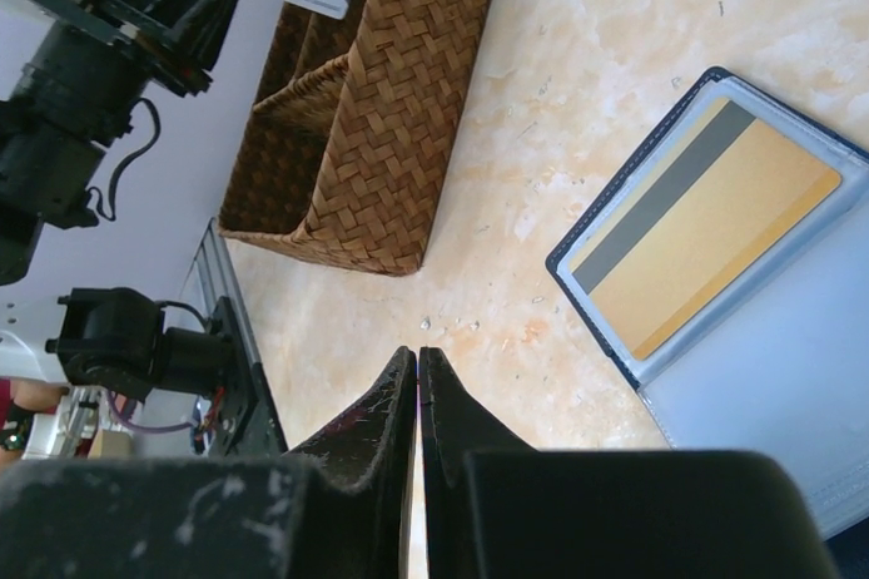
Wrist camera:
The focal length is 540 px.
Question: checking depth order, the thin credit card located at (738, 183) or the wicker basket located at (362, 90) nearer the camera?
A. the wicker basket
B. the thin credit card
Answer: B. the thin credit card

Question: Measure the thin credit card located at (738, 183) to the wicker basket located at (362, 90), straight line.
A. 34.2 centimeters
B. 19.9 centimeters
Answer: B. 19.9 centimeters

